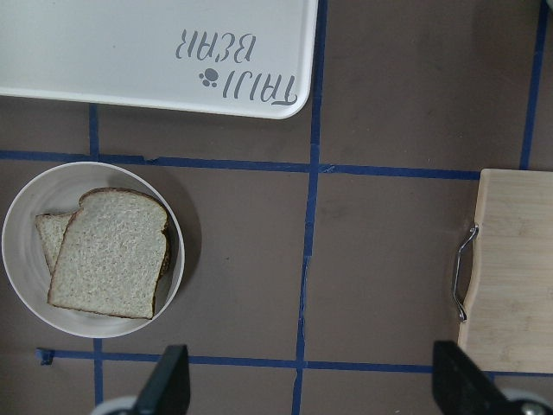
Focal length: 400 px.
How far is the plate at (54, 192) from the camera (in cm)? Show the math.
Physical size ≈ 19.7 cm
Opposite edges: (93, 162), (93, 337)
Apparent size = 337 − 162 = 175 px
Distance = focal length × physical size ÷ apparent size = 400 × 19.7 ÷ 175 = 45.0 cm
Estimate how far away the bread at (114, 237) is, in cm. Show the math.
Physical size ≈ 13.2 cm
Opposite edges: (101, 313), (124, 189)
Apparent size = √((124 − 101)² + (313 − 189)²) = 126 px
Distance = focal length × physical size ÷ apparent size = 400 × 13.2 ÷ 126 = 41.9 cm
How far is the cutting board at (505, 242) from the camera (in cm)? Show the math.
Physical size ≈ 23.6 cm
Opposite edges: (505, 170), (505, 370)
Apparent size = 370 − 170 = 200 px
Distance = focal length × physical size ÷ apparent size = 400 × 23.6 ÷ 200 = 47.2 cm
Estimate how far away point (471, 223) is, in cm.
45.9
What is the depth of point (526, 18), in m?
0.42
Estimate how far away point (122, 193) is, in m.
0.41
